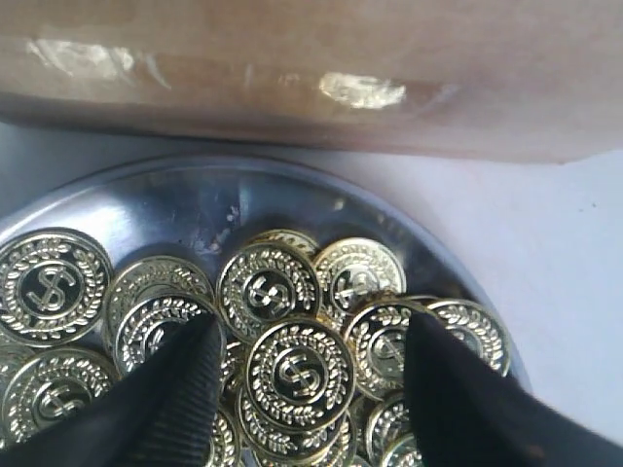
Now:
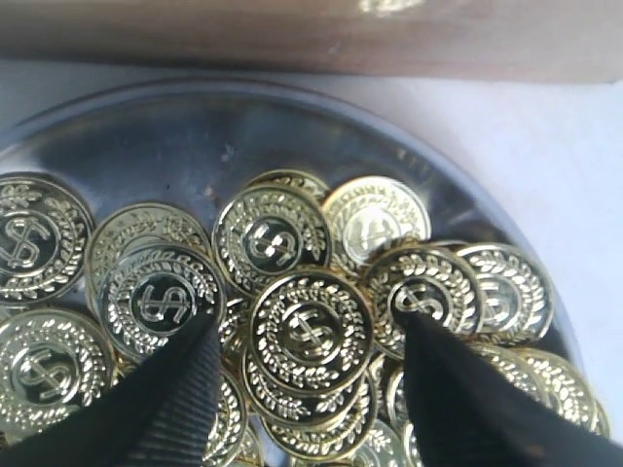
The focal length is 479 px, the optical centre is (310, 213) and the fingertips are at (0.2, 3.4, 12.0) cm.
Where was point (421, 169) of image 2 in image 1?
[397, 233]
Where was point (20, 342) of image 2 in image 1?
[43, 378]
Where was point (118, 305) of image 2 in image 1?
[131, 346]
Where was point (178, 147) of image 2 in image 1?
[190, 208]
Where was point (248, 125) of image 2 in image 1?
[251, 192]
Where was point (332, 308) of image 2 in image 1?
[319, 353]
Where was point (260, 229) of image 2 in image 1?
[258, 281]
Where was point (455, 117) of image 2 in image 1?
[427, 188]
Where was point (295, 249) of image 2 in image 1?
[288, 299]
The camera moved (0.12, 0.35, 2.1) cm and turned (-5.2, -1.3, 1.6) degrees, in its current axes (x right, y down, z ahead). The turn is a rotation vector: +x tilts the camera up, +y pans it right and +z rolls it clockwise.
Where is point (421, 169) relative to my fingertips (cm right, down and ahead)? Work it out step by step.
In image 1: (397, 233)
Lens distortion: small
Corrected for the turn = (397, 233) rotated by (5.2, 1.3, -1.6) degrees = (408, 187)
Parallax in y = 187 - 169 = 18 px
Pixels from centre = 187 - 213 = -26 px
Depth = (focal length · move down - pixels from centre · move ahead) / parallax = (479 · 0.35 - (-26) · 2.1) / 18 = (167.65 - (-54.6)) / 18 = 222.25 / 18 = 12.3 cm
Right of the camera = (x - centre x) · depth / focal length = (421 - 310) · 12.3 / 479 = 2.9 cm
Down from the camera = (y - centre y) · depth / focal length = (169 - 213) · 12.3 / 479 = -1.1 cm
Offset = (right, down, depth) - fingertips = (2.9, -1.1, 12.3) - (0.2, 3.4, 12.0) = (2.7, -4.5, 0.3) cm
Would the fingertips close on that exact spot? no
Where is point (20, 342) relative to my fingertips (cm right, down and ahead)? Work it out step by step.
In image 1: (43, 378)
Lens distortion: small
Corrected for the turn = (43, 378) rotated by (5.2, 1.3, -1.6) degrees = (68, 336)
Parallax in x = 68 - 20 = 48 px
Pixels from centre = 68 - 310 = -242 px
Depth = (focal length · move right - pixels from centre · move ahead) / parallax = (479 · 0.12 - (-242) · 2.1) / 48 = (57.48 - (-508.2)) / 48 = 565.68 / 48 = 11.8 cm
Right of the camera ≈ -7.0 cm
Down from the camera ≈ 3.1 cm
Offset = (right, down, depth) - fingertips = (-7.0, 3.1, 11.8) - (0.2, 3.4, 12.0) = (-7.2, -0.3, -0.2) cm
Would the fingertips close on that exact spot? no
